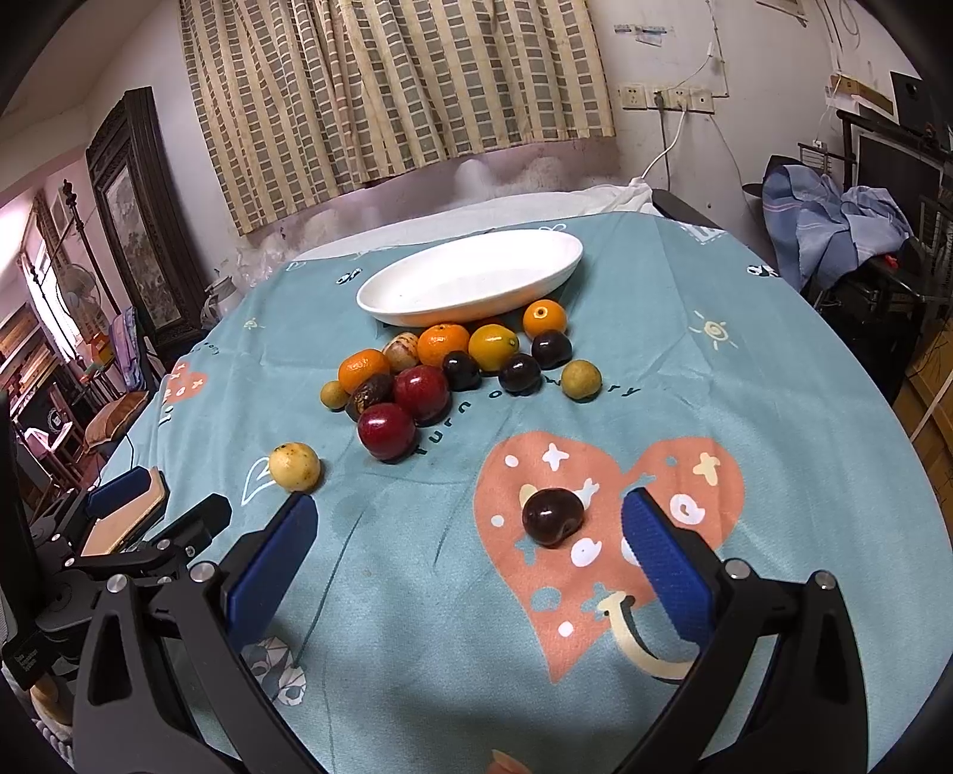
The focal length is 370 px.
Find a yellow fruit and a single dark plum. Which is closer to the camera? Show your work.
Yellow fruit: pixel (293, 468), depth: about 23.0 cm
Single dark plum: pixel (553, 515), depth: about 16.8 cm
Compare the depths: 16.8 < 23.0
Closer to the camera: single dark plum
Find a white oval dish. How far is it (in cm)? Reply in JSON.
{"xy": [471, 280], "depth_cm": 43.4}
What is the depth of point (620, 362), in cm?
25.8
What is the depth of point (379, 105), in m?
0.812
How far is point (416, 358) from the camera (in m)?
0.319
